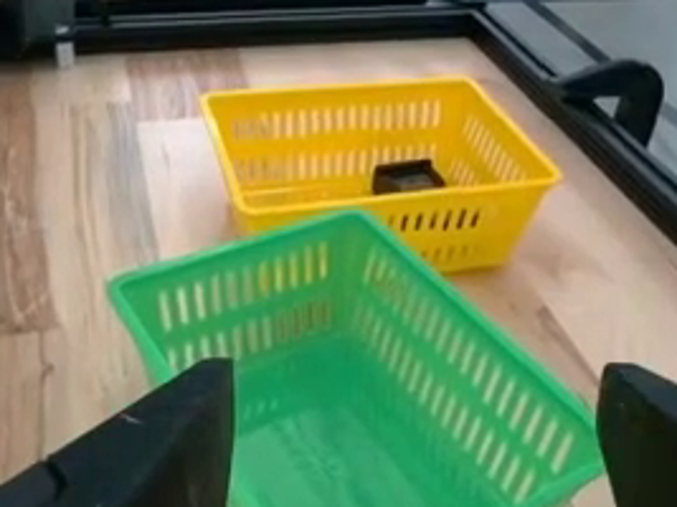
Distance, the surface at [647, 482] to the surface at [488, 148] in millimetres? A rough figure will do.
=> 354
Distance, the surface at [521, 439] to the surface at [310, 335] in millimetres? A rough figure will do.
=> 110
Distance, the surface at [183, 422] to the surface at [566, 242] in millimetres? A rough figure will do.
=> 381
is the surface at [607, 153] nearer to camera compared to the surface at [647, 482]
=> no
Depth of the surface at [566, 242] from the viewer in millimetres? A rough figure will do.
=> 440
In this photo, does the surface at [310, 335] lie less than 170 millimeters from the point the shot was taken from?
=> no
